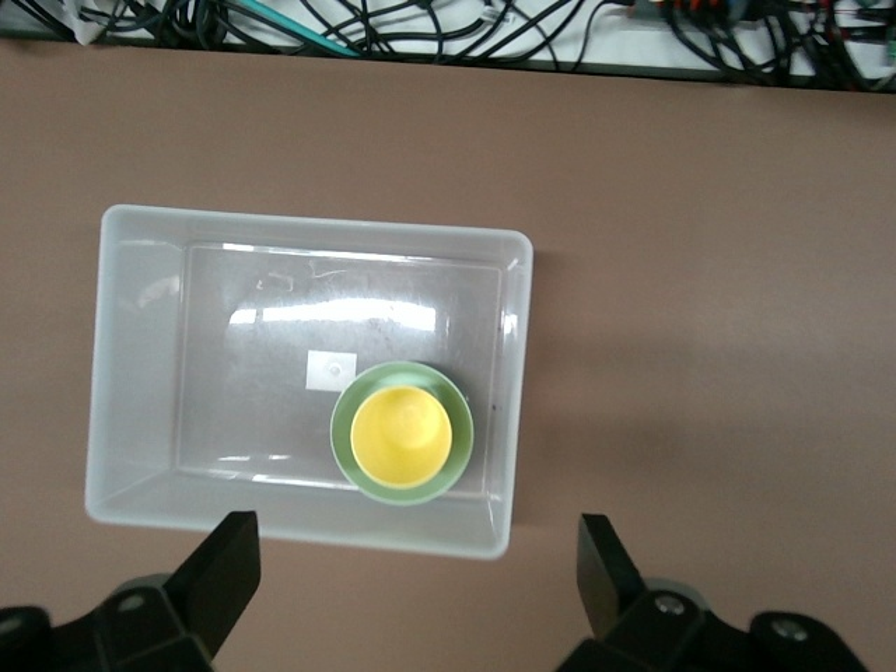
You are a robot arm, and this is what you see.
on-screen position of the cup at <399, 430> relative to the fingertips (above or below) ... above
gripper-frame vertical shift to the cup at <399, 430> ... 3.3 cm down
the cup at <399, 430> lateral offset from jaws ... 3.3 cm to the left
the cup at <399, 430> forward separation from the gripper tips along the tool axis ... 27.0 cm
